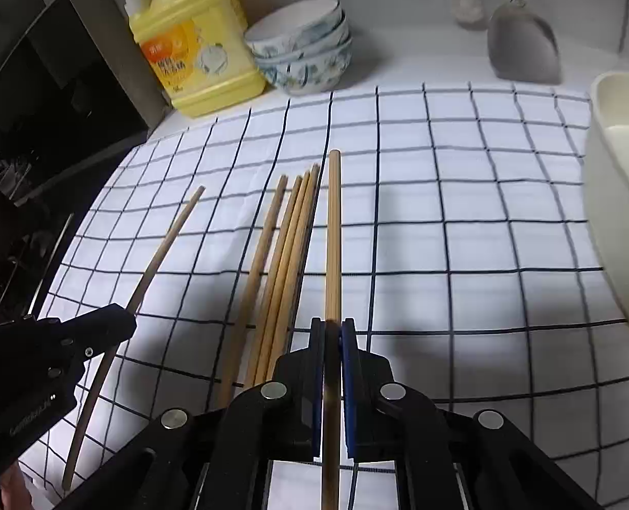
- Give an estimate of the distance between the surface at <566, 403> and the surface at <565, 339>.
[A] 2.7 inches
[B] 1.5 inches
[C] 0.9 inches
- B
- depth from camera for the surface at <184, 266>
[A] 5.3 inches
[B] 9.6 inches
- B
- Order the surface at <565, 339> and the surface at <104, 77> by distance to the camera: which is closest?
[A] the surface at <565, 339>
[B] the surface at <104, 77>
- A
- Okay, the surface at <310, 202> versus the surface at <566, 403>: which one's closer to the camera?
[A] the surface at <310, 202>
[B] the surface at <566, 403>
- B
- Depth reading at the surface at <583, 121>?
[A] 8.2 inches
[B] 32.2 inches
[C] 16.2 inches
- A
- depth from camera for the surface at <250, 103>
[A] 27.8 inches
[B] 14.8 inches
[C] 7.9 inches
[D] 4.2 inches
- B
